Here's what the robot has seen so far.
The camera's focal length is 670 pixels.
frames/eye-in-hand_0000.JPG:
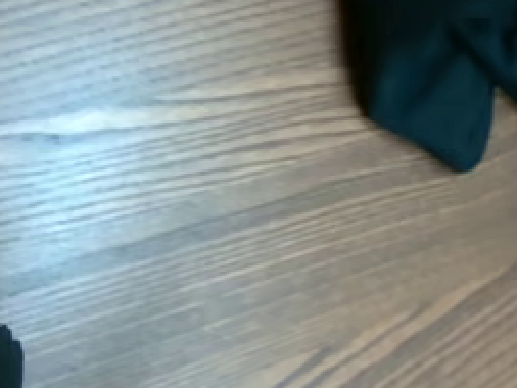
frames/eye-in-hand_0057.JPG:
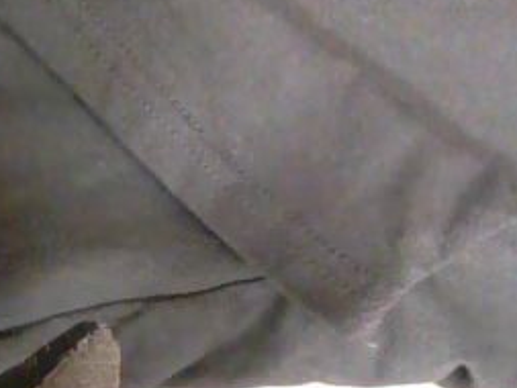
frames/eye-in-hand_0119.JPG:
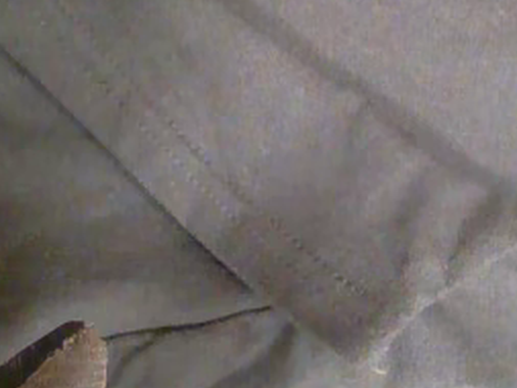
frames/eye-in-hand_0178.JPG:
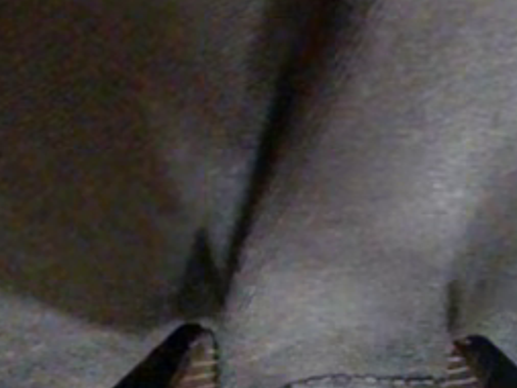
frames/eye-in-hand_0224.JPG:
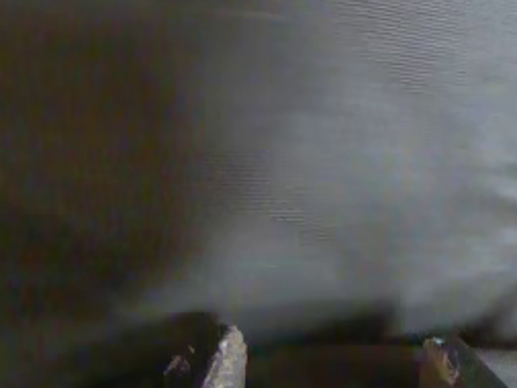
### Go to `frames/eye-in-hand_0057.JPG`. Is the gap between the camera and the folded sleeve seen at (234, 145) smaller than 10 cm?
no

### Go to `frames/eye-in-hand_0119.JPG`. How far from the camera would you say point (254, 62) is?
roughly 19.9 cm

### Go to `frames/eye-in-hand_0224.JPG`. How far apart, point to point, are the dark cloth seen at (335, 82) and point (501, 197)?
roughly 3.9 cm

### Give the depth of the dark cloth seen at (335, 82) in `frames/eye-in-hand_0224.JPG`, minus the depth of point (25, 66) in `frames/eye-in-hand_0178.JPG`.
4.3 cm

